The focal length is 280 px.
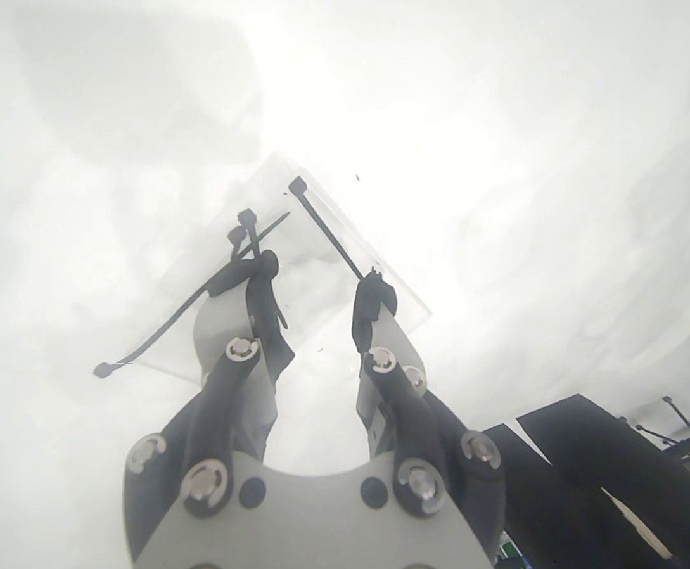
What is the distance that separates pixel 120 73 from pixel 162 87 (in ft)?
0.040

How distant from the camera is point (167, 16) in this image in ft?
0.284

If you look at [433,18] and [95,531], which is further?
[95,531]

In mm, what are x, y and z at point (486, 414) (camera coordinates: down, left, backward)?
(146, -155, -328)

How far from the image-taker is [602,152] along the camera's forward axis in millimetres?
178

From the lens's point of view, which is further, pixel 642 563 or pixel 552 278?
pixel 642 563

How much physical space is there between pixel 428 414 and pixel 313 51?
0.127 metres

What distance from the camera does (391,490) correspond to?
6.0 cm

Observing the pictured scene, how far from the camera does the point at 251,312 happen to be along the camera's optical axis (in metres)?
0.101

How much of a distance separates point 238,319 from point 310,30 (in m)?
0.105

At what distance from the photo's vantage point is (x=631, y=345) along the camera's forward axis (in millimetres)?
348

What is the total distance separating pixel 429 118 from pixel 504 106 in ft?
0.128

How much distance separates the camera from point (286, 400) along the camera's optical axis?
0.667 ft

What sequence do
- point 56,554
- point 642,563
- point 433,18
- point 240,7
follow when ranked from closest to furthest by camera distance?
1. point 240,7
2. point 433,18
3. point 56,554
4. point 642,563

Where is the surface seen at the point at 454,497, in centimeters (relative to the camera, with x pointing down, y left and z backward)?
(4.9, -2.5, -6.6)

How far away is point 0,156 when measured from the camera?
87mm

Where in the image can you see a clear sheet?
(402, 303)

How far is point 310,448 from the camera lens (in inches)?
9.76

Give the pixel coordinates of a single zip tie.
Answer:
(327,230)
